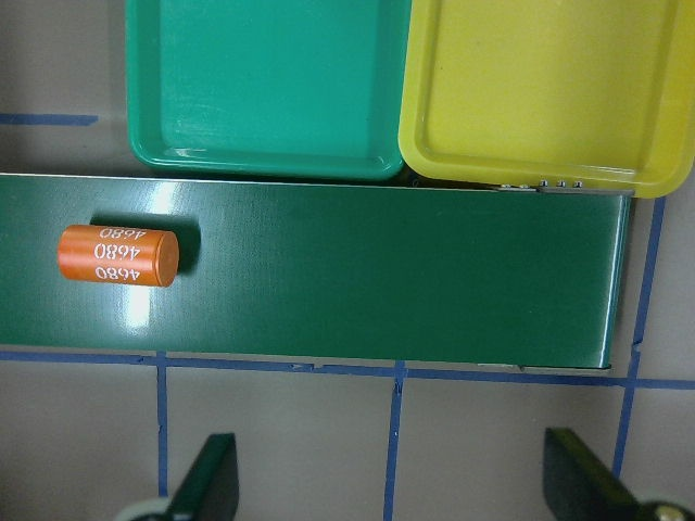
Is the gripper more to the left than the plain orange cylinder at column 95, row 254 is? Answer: nope
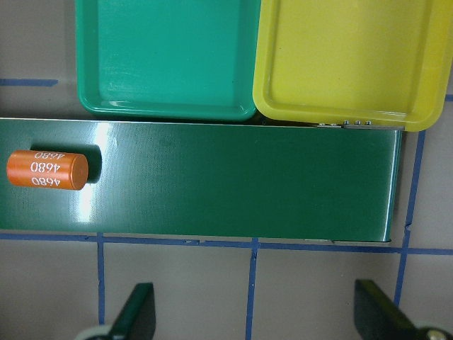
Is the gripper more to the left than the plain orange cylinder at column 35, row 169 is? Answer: nope
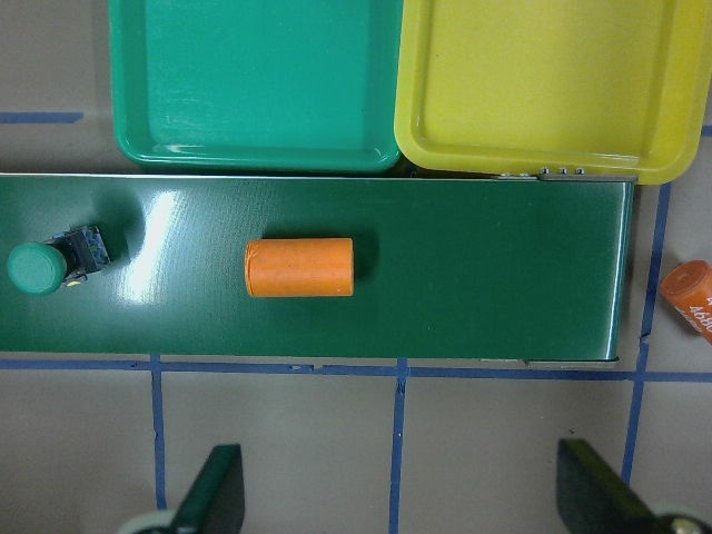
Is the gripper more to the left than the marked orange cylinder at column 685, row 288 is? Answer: yep
